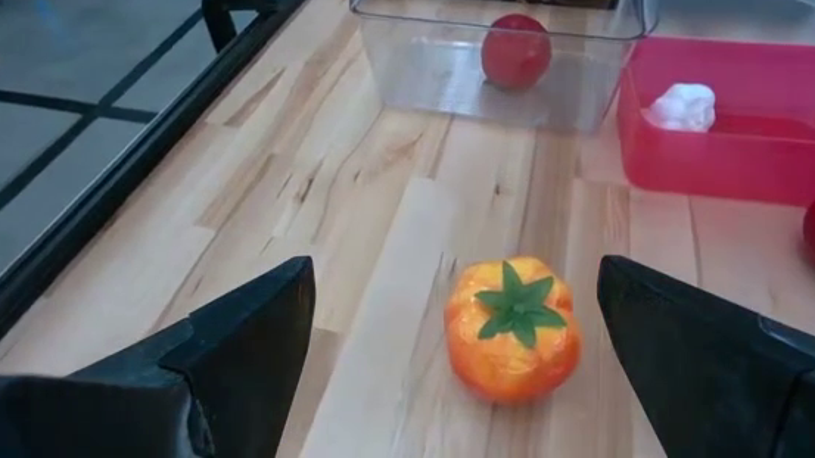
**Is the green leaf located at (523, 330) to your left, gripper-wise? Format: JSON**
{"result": false}

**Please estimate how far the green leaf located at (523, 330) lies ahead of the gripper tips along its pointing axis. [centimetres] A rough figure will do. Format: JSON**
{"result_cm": 11}

